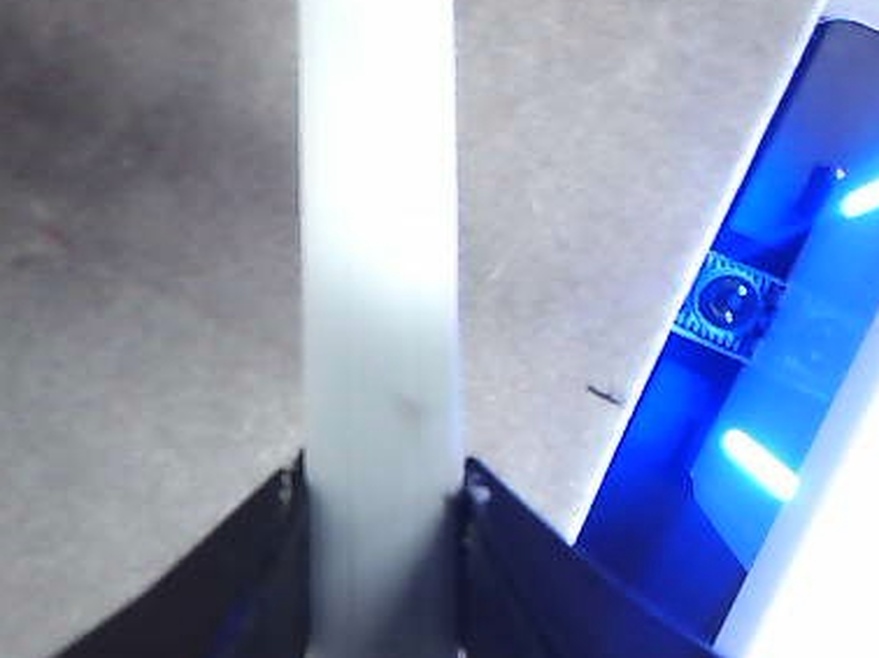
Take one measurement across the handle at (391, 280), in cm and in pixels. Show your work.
Real span: about 1.7 cm
Edge pixels: (302, 281), (455, 280)
Span in pixels = sqrt((455 - 302)^2 + (281 - 280)^2) = 153 px
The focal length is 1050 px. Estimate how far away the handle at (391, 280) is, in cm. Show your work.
Depth = focal length * real span / span in pixels = 1050 * 1.7 / 153 = 11.7 cm
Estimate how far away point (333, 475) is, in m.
0.12
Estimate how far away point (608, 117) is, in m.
0.25
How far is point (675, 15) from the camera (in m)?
0.25
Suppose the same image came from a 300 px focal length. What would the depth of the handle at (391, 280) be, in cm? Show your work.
Depth = focal length * real span / span in pixels = 300 * 1.7 / 153 = 3.3 cm
